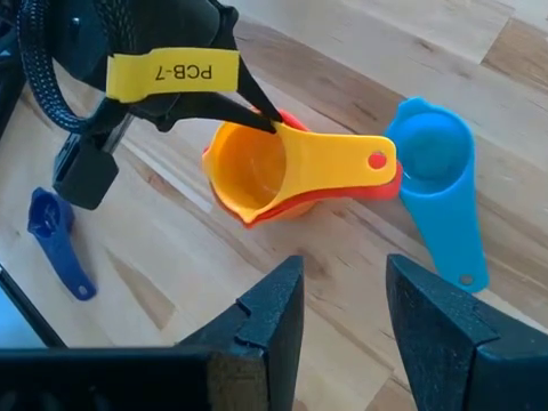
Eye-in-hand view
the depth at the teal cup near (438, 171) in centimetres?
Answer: 24.1 centimetres
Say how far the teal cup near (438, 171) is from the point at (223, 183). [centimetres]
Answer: 15.4 centimetres
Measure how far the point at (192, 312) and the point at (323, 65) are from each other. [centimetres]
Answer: 25.6 centimetres
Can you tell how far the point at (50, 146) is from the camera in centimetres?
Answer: 47.7 centimetres
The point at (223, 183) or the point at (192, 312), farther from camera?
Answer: The point at (192, 312)
